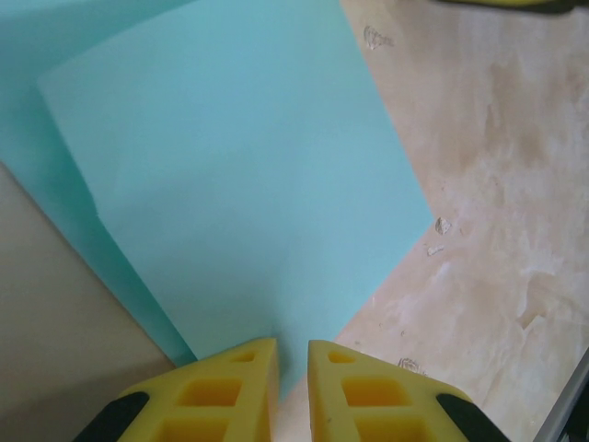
Q: How far the fingers are from the paper @ [227, 131]? [inches]
A: 2.3
